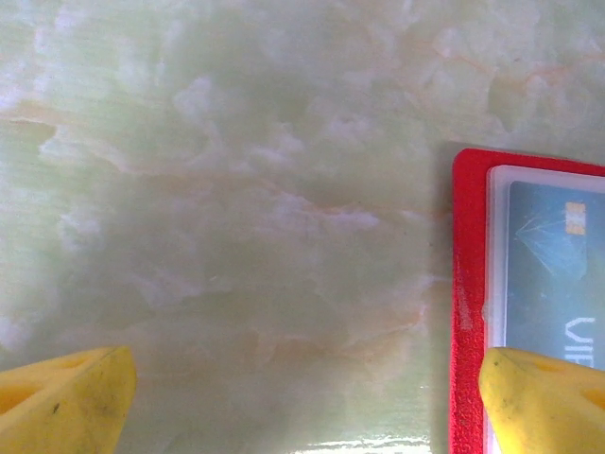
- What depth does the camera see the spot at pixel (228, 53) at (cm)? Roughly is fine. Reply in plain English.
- Looking through the camera, the spot at pixel (228, 53) is about 12 cm away.
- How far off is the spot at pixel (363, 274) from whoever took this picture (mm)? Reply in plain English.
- The distance from the camera to the spot at pixel (363, 274) is 122 mm.
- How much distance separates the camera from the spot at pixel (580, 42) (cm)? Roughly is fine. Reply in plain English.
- Relative to the camera, the spot at pixel (580, 42) sits at a depth of 15 cm.
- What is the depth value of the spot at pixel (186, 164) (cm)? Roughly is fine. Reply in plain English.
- The spot at pixel (186, 164) lies at roughly 11 cm from the camera.
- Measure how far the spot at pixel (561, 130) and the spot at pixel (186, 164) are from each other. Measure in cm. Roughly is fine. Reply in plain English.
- As the crow flies, the spot at pixel (561, 130) to the spot at pixel (186, 164) is 14 cm.
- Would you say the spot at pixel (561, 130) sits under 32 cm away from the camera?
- Yes
